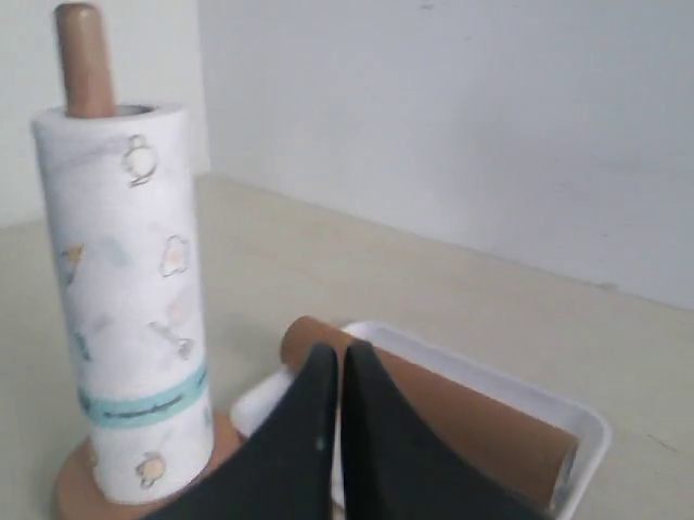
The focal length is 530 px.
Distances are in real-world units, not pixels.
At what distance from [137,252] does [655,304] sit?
0.571 meters

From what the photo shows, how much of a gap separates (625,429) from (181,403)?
34.2cm

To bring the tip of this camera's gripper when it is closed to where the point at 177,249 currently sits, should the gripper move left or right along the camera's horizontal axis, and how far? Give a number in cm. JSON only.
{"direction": "left", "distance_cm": 9.5}

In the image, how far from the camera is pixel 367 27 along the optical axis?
76.6cm

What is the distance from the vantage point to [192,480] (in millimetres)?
358

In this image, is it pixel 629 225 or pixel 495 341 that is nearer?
pixel 495 341

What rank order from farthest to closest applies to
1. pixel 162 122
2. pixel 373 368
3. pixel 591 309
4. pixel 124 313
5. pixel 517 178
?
1. pixel 517 178
2. pixel 591 309
3. pixel 124 313
4. pixel 162 122
5. pixel 373 368

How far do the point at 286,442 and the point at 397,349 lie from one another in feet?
1.526

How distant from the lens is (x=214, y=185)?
109.6 centimetres

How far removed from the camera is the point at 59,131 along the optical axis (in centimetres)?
26.1

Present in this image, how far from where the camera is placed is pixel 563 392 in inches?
18.52

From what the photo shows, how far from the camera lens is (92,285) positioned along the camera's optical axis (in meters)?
0.289

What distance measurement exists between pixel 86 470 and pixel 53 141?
23.9 centimetres

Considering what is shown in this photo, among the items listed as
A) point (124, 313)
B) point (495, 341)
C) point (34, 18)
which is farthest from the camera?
point (34, 18)

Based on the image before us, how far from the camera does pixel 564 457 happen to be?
0.342 m

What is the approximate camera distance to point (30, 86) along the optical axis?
0.848 metres

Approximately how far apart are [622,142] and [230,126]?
70.5 centimetres

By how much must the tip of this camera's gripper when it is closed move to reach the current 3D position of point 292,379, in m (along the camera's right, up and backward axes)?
(-0.048, -0.096, -0.363)

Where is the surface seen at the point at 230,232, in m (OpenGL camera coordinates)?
(-0.183, 0.010, -0.850)

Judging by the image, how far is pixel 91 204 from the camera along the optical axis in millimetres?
272

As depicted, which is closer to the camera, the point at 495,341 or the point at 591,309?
the point at 495,341

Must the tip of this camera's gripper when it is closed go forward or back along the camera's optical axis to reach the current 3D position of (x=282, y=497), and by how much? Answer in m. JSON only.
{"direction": "back", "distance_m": 0.058}

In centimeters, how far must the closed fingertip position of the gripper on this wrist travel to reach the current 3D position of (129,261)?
20.5

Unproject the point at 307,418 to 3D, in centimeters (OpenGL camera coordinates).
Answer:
(-0.6, -2.8, -8.4)

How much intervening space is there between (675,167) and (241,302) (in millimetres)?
498

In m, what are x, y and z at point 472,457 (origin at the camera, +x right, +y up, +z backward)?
(0.088, -0.152, -0.373)

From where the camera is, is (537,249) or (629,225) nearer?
(629,225)
